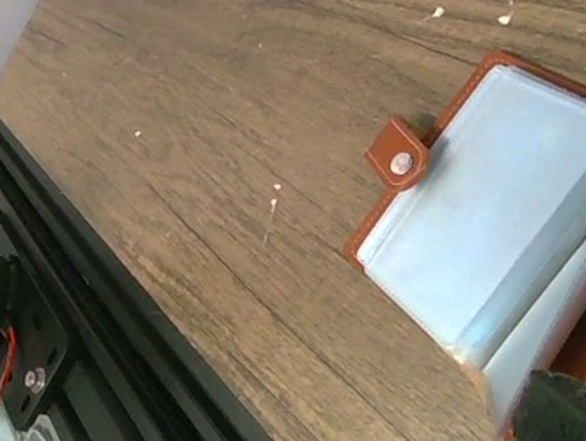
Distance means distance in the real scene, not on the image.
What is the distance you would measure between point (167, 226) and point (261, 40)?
0.393 ft

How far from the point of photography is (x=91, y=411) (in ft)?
1.273

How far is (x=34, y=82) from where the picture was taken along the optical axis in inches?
22.76

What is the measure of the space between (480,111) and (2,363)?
335 millimetres

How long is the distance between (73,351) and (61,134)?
187 millimetres

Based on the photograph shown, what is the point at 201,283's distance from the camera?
14.29 inches

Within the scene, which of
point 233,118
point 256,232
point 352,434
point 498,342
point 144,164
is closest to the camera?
point 498,342

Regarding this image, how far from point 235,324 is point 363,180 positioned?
93 mm

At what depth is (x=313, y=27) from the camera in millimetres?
366

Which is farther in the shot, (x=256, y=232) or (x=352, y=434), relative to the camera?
(x=256, y=232)

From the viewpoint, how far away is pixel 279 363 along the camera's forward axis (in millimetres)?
316

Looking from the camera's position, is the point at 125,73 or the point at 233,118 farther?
the point at 125,73

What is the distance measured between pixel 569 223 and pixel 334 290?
0.339 feet

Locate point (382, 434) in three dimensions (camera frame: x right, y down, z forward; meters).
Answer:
(0.032, 0.080, 0.275)

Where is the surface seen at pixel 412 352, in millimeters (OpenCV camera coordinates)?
(44, 50, 278)

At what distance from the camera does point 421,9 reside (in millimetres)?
323

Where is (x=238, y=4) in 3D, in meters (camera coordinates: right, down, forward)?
(-0.033, -0.132, 0.415)

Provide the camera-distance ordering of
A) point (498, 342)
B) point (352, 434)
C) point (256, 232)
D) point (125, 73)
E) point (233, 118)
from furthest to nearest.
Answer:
point (125, 73) → point (233, 118) → point (256, 232) → point (352, 434) → point (498, 342)

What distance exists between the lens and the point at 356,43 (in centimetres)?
34.3

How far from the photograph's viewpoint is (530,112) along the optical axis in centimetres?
26.0

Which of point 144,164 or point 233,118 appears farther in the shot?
point 144,164

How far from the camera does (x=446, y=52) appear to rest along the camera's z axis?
30.7 centimetres

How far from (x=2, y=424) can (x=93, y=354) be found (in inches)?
3.78
